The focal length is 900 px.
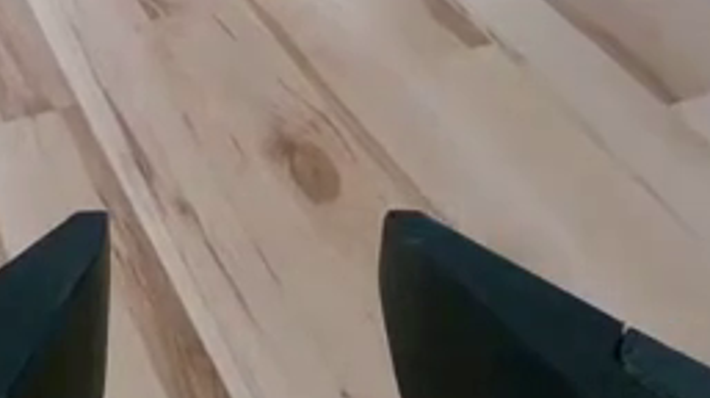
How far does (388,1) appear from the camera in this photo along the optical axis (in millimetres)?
400

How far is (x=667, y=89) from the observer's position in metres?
0.395

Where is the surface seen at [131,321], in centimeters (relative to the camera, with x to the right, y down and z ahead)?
(-6.7, 3.7, 26.3)

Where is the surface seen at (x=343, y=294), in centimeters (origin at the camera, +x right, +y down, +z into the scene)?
(-0.5, 2.9, 28.9)

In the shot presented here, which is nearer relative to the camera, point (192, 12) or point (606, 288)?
point (606, 288)

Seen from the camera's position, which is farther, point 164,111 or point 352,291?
point 164,111

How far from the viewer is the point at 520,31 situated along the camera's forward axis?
40.3 centimetres

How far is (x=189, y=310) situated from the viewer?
0.890 feet

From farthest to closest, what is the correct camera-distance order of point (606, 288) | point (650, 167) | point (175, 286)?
point (650, 167)
point (606, 288)
point (175, 286)

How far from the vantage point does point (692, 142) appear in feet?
1.231

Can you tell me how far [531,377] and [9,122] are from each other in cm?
26.9

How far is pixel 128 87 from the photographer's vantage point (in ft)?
1.080

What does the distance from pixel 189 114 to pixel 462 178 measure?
0.101 m

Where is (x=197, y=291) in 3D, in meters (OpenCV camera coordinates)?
(-0.049, 0.029, 0.277)

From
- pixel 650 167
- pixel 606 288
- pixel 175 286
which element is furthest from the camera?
pixel 650 167

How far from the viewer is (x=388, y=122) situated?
1.136 ft

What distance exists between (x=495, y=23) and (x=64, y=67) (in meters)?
0.189

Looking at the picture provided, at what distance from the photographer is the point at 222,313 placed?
0.273 metres

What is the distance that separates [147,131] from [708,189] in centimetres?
20.6

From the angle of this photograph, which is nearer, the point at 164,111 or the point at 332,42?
the point at 164,111

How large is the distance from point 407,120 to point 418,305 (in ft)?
0.842

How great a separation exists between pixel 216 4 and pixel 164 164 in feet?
0.322

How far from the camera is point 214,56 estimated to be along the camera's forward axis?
0.350 metres
